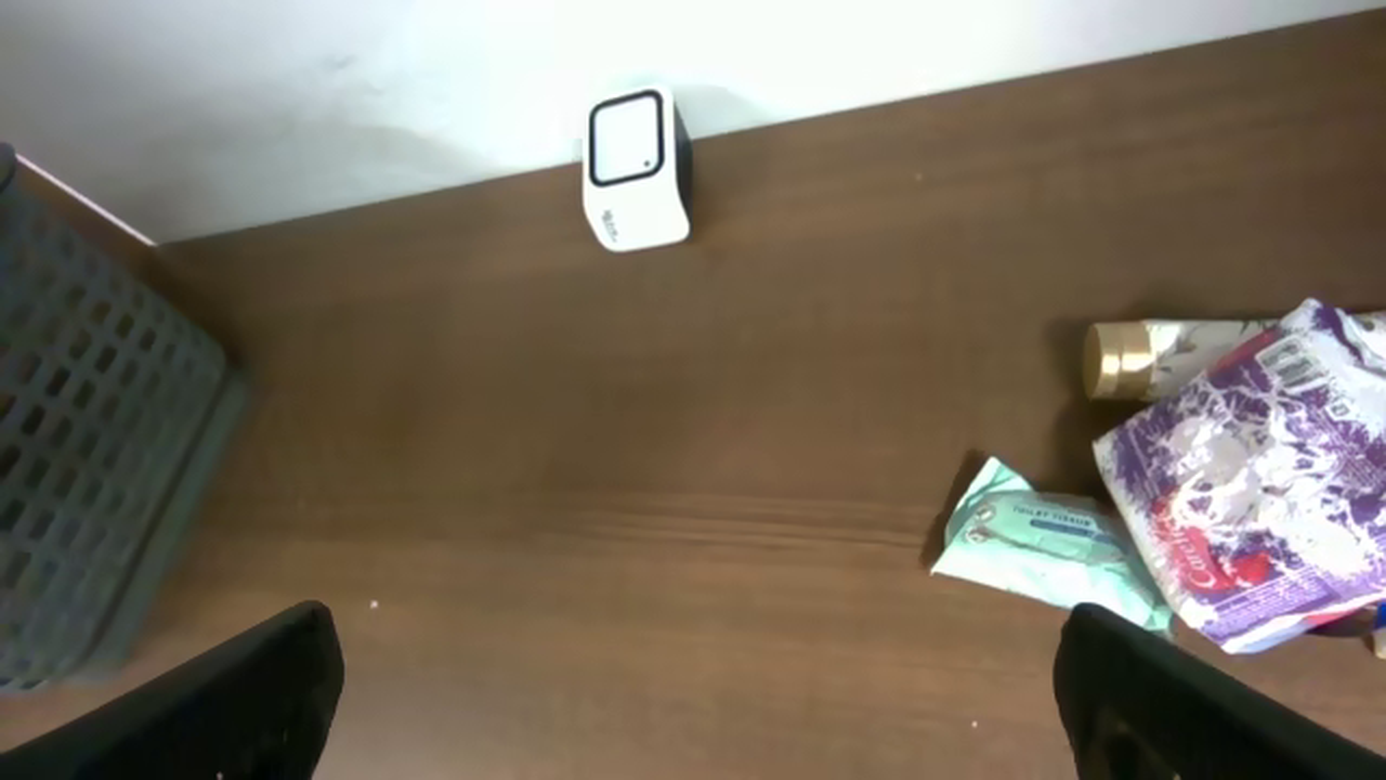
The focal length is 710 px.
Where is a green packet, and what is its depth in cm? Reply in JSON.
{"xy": [1031, 542], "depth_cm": 38.7}
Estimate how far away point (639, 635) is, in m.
0.477
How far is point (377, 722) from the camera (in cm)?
51.2
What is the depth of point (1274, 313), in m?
0.439
